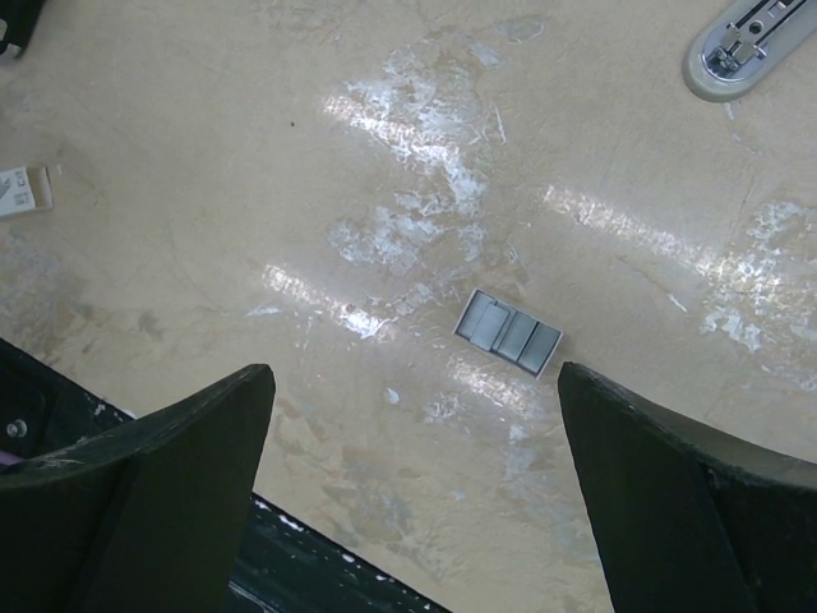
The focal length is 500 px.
the small white box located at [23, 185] side-to-side offset from the fingertips (inches; count left as positive): +11.0
forward reach from the gripper tips to the small white box (inches): 8.4
